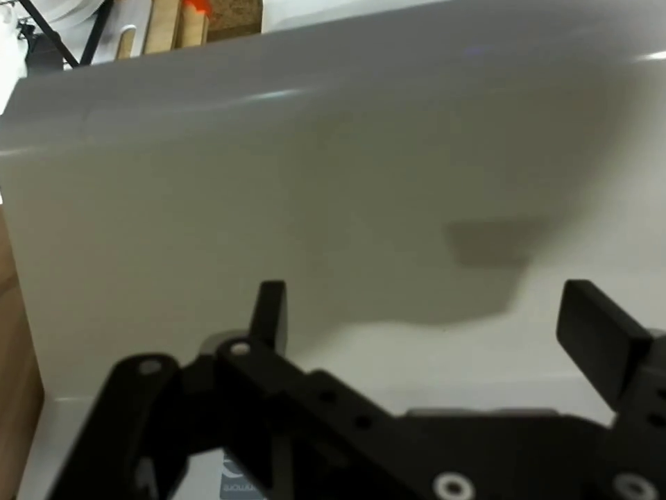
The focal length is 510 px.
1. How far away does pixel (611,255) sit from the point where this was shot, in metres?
~0.198 m
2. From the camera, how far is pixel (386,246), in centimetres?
~20.3 cm
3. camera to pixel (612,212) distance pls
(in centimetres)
~18.7 cm
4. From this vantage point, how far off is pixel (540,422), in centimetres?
~9.5 cm
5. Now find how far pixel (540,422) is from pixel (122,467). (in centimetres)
~7.3 cm
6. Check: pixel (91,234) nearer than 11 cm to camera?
nope
